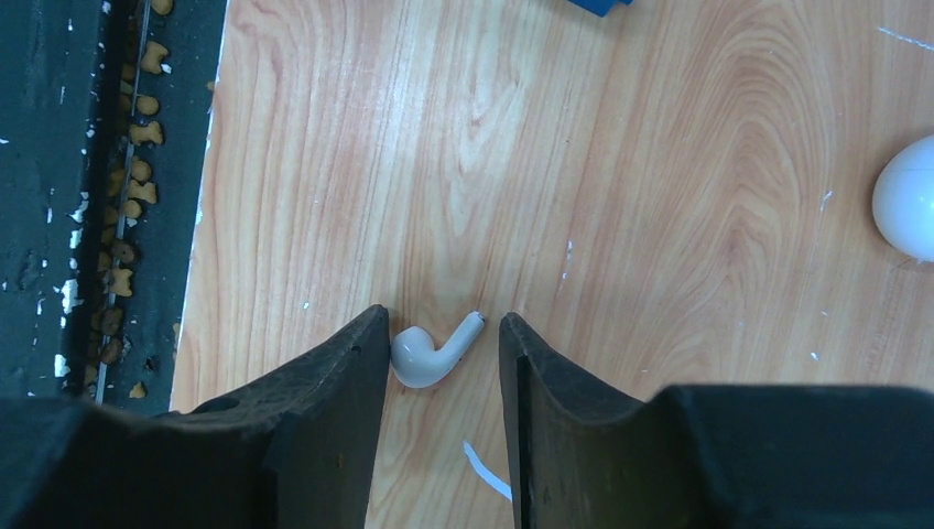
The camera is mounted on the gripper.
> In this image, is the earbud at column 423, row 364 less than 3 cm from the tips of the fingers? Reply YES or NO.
YES
